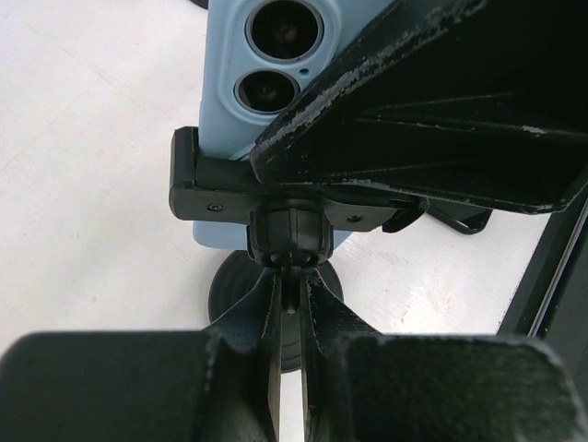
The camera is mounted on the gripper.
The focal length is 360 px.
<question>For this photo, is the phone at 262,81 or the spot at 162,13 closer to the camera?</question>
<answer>The phone at 262,81.</answer>
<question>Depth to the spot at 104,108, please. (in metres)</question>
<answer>0.345 m.</answer>
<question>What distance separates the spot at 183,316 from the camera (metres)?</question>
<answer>0.298 m.</answer>
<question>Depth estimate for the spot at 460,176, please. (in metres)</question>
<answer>0.096 m.</answer>
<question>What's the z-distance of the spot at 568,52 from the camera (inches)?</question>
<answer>2.8 in.</answer>
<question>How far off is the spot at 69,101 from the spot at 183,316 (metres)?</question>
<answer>0.233 m.</answer>
